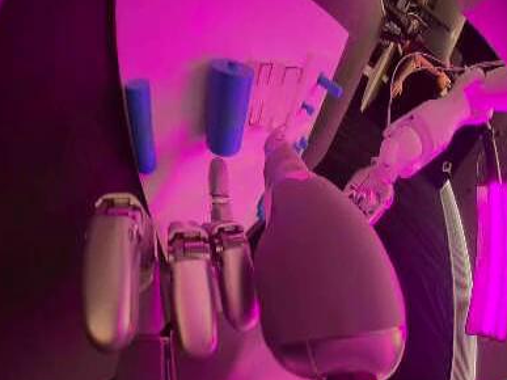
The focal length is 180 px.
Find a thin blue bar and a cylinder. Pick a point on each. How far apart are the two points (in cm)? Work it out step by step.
Thin blue bar: at (139, 125), depth ≈ 8.5 cm
Cylinder: at (227, 106), depth ≈ 11.8 cm
Difference in the image plane ≈ 5.1 cm
Depth difference = 11.8 − 8.5 = 3.3 cm
Distance = √(difference in the image plane² + depth difference²) = √(5.1² + 3.3²) = 6.1 cm
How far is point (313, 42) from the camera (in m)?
0.20
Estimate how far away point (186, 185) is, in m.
0.17
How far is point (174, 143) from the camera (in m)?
0.13
